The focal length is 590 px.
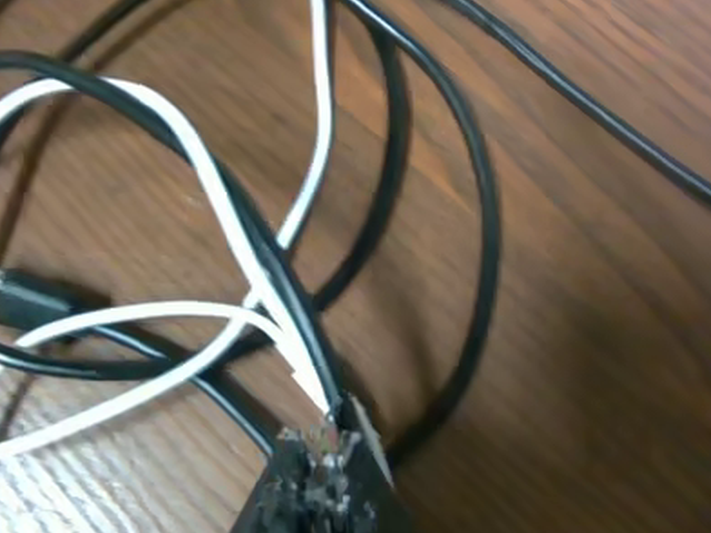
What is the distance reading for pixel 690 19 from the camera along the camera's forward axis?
0.195 meters

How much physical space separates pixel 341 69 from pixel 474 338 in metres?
0.087

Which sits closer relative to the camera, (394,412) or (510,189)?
(394,412)

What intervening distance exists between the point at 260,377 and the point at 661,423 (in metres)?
0.100

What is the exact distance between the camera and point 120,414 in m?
0.137

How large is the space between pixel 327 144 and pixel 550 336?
0.079 m

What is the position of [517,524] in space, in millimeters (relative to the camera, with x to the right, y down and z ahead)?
(38, 60, 139)

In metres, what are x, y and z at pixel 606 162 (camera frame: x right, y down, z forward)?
(0.071, -0.030, 0.174)

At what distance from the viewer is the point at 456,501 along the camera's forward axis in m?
0.139

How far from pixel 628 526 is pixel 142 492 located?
0.375ft

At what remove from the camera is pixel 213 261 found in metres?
0.152

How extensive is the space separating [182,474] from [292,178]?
0.268 feet

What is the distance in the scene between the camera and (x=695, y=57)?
0.622ft

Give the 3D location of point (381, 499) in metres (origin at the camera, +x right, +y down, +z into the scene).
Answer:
(0.003, 0.029, 0.073)

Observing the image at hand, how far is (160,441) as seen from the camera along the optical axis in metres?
0.136

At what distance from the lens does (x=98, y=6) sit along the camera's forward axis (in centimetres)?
17.5

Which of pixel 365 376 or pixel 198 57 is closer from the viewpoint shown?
pixel 365 376

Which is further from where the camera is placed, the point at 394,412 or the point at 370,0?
the point at 370,0

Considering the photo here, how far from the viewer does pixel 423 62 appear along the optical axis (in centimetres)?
17.7

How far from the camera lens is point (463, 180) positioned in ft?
0.550

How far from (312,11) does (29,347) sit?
12.6 cm
